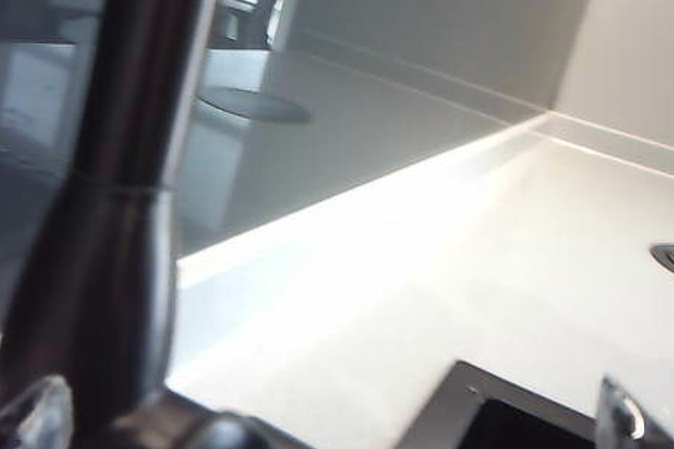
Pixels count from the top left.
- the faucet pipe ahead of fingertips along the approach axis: 7 centimeters
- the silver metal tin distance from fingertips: not in the image
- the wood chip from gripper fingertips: not in the image
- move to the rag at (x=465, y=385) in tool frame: not found
